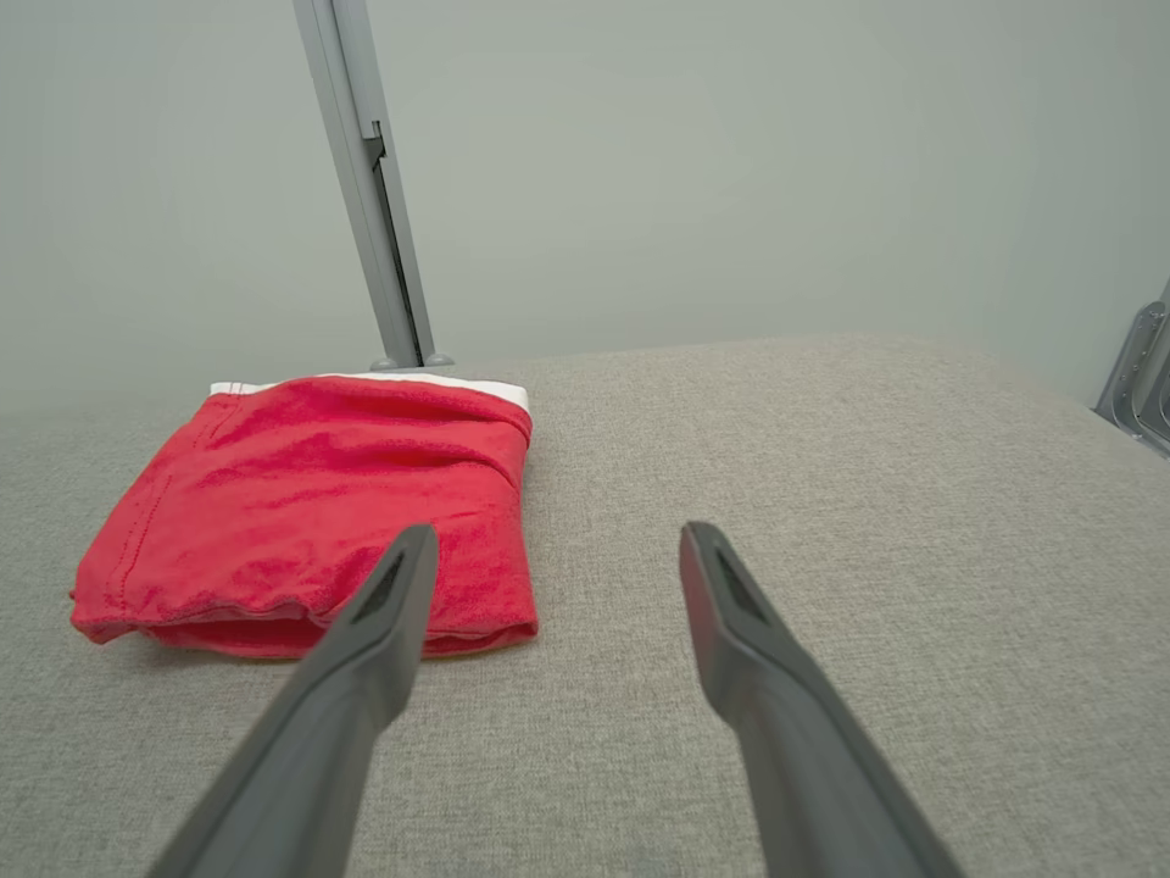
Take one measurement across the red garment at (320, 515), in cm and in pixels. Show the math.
Actual size ≈ 15.8 cm
Opposite edges: (109, 518), (520, 514)
Size in pixels = √((520 - 109)² + (518 - 514)²) = 411 px
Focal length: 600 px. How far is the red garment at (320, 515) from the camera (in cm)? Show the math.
Depth = focal length · actual size / size in pixels = 600 · 15.8 / 411 = 23.1 cm
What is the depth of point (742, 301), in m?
0.77
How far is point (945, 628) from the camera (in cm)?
21.0
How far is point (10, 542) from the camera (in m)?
0.29
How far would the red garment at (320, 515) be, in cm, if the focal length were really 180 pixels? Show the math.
Depth = focal length · actual size / size in pixels = 180 · 15.8 / 411 = 6.9 cm
